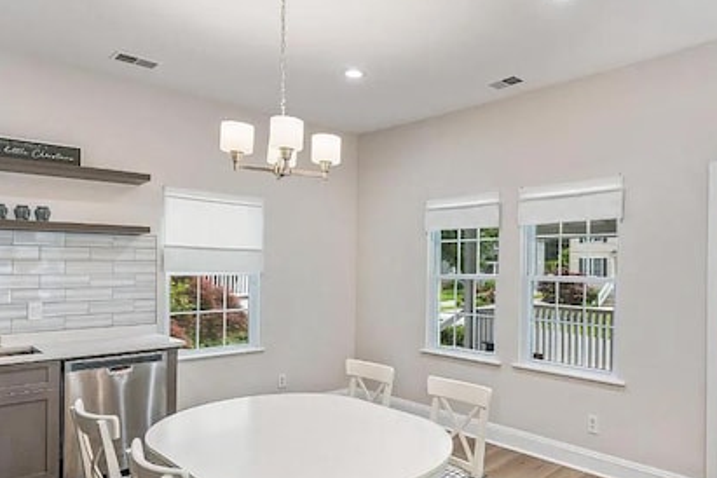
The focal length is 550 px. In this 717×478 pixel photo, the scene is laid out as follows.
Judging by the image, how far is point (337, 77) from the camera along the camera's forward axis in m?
4.25

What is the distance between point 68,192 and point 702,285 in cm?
442

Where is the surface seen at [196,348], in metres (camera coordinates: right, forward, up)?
(-1.37, 4.90, -0.96)

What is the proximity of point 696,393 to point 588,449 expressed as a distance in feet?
3.00

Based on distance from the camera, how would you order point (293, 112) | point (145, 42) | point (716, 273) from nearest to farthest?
point (716, 273) < point (145, 42) < point (293, 112)

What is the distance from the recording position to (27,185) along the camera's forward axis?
4.16 m

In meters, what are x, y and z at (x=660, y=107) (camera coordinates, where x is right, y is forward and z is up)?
(2.01, 3.48, 0.88)

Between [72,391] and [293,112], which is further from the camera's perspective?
[293,112]

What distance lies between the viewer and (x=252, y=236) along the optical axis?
5177mm

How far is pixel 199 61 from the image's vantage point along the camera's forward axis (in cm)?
410

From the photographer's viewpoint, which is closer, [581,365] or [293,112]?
[581,365]

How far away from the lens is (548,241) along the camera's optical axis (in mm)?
4248

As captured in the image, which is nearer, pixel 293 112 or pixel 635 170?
pixel 635 170

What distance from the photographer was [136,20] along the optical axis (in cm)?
348

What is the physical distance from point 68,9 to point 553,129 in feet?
10.5

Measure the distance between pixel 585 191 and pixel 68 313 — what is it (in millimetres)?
3870

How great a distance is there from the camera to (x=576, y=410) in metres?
3.83

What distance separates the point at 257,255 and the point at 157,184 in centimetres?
102

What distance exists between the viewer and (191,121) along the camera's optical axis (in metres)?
4.88

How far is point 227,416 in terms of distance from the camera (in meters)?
2.74

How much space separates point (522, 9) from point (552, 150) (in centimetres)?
139

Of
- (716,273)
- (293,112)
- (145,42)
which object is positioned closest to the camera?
(716,273)

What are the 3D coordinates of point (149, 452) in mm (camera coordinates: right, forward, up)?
(-849, 2324, -885)
